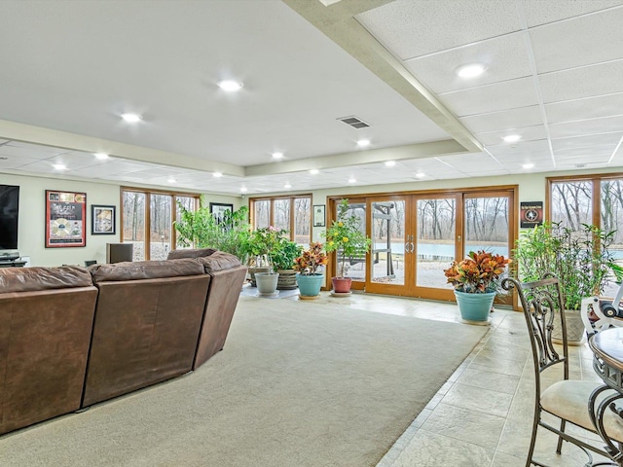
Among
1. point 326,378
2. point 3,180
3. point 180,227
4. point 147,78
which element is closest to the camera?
point 147,78

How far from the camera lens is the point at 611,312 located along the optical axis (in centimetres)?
220

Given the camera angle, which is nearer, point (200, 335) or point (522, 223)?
point (200, 335)

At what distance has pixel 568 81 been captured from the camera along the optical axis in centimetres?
241

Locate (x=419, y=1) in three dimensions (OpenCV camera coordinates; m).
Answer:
(0.47, -1.01, 1.64)

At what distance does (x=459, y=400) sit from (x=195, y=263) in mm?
2333

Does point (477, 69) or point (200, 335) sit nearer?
point (477, 69)

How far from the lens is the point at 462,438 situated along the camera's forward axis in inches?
90.1

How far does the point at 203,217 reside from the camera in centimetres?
776

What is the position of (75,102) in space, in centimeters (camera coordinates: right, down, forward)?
(-201, -112, 320)

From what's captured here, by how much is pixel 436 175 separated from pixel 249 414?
5018 millimetres

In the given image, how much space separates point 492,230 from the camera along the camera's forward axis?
6.59m

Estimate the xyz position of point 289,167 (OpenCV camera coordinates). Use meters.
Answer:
(-0.34, -1.03, 5.88)

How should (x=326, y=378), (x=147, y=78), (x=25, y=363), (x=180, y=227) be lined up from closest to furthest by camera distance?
(x=25, y=363) → (x=147, y=78) → (x=326, y=378) → (x=180, y=227)

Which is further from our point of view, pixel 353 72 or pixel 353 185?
pixel 353 185

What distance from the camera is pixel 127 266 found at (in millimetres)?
2742

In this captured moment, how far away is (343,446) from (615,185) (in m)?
5.80

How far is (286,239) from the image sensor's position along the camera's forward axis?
8.34 m

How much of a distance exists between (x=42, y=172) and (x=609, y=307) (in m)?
7.49

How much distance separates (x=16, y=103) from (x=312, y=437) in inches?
142

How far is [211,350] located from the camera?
3627mm

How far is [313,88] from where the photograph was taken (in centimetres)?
286

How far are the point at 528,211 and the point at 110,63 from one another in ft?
19.8
